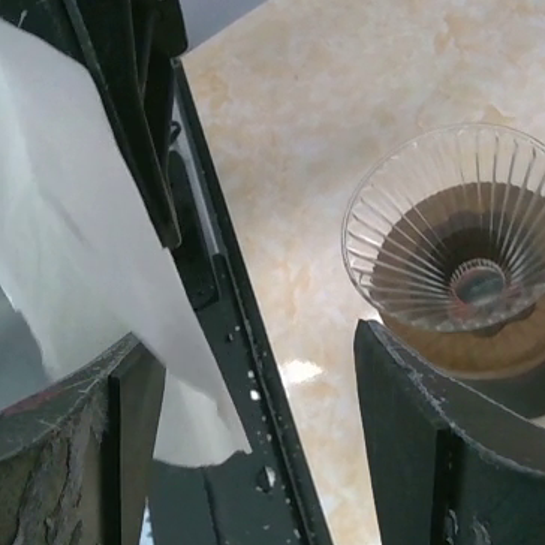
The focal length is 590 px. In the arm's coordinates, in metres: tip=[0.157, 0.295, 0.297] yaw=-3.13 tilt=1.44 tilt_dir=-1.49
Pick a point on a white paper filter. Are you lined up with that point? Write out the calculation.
White paper filter: at (60, 225)
Where the gripper would land if lowered straight down: (456, 498)
Error right in the image ≈ -0.030 m
Error up in the image ≈ 0.014 m
Image right, in the arm's axes = (cos(yaw), sin(yaw)) = (cos(-3.13), sin(-3.13)) = (-1.000, -0.012)
Image up, in the arm's axes = (-sin(yaw), cos(yaw)) = (0.012, -1.000)
Move = error right × image right + error up × image up = -0.030 × (-1.000, -0.012) + 0.014 × (0.012, -1.000) = (0.030, -0.014) m
Target = tip + move = (0.157, 0.295) + (0.030, -0.014) = (0.187, 0.281) m
Length of the move = √(0.030² + (-0.014)²) = 0.033 m
Lined up (within 0.02 m)? 0.033 ≥ 0.02, so no
